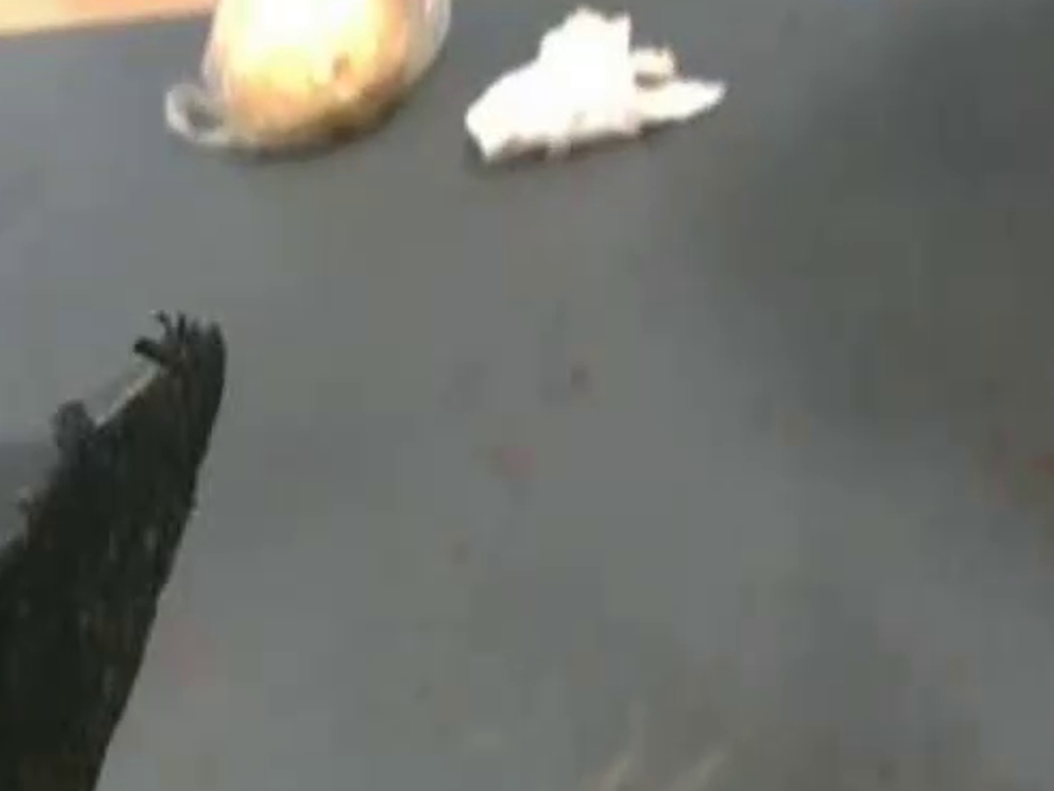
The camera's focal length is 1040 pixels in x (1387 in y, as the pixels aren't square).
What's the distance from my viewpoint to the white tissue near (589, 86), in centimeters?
roughly 39.3 cm
